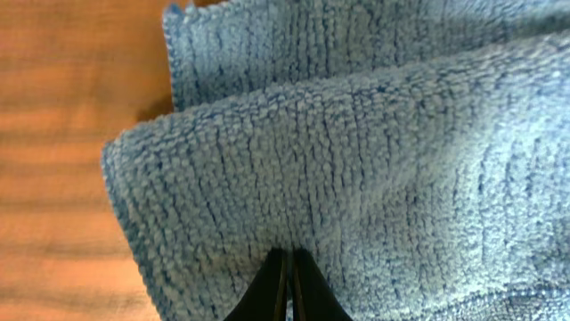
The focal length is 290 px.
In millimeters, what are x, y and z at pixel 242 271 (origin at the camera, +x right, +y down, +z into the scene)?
(-14, 35, 92)

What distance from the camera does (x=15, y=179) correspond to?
0.283ft

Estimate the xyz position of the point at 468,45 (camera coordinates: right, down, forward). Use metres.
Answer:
(0.057, -0.036, 0.089)

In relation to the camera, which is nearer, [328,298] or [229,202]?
[328,298]

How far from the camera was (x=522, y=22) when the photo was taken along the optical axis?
0.09 metres

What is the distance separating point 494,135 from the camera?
0.286 ft

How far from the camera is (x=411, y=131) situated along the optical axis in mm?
84

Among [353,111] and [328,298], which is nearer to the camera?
[328,298]

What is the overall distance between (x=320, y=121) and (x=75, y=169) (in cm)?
7.5

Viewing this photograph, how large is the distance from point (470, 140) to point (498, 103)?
13 millimetres

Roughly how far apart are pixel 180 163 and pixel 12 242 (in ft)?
0.20

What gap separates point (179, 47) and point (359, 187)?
0.07 m

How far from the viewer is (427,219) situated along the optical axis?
92mm

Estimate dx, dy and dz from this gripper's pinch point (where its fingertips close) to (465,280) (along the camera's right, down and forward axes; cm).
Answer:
(6.1, 0.6, 0.1)

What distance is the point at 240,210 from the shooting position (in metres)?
0.09

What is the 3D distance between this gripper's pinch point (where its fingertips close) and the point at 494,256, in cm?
7.0

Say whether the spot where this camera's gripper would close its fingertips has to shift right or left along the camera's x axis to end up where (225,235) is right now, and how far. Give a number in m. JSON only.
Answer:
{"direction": "left", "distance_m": 0.018}

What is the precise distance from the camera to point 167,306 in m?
0.09

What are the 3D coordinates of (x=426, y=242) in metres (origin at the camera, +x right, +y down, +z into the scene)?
(0.045, 0.026, 0.093)

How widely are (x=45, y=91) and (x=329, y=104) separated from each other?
0.268ft

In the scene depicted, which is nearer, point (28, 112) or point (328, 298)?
point (328, 298)

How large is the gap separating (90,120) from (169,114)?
2.3cm

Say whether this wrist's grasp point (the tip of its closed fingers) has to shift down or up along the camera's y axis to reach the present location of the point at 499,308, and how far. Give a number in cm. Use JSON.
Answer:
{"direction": "down", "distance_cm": 1.8}

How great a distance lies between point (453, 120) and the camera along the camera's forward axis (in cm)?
8.4

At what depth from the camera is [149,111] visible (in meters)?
0.09
